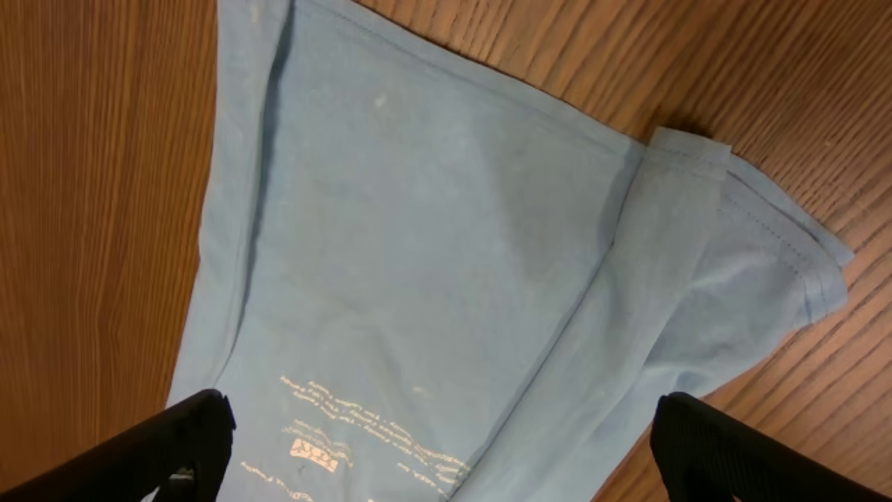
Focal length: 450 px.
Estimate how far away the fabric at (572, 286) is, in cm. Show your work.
Real span ~ 35.3 cm
Opposite edges: (200, 239), (818, 318)
Span in the image = sqrt((818 - 200)**2 + (318 - 239)**2) = 623 px
Depth = focal length * real span / span in the image = 450 * 35.3 / 623 = 25.5 cm
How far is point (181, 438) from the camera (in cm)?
7.7
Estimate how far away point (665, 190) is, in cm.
20.6
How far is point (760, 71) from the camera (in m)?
0.187
